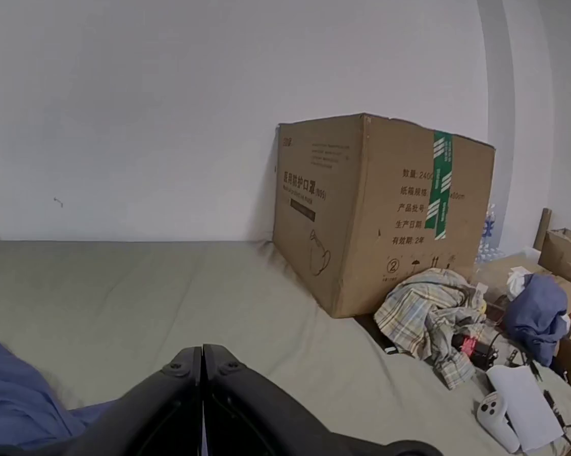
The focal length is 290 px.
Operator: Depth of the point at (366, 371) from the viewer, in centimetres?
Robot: ~54.2 centimetres
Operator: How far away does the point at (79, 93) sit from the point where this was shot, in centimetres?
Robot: ~84.4 centimetres
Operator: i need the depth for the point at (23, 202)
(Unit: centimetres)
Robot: ~86.7 centimetres
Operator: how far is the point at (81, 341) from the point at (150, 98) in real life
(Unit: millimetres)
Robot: ~901 millimetres
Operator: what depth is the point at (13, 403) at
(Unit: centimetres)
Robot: ~25.7 centimetres
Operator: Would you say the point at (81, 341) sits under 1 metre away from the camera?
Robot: Yes
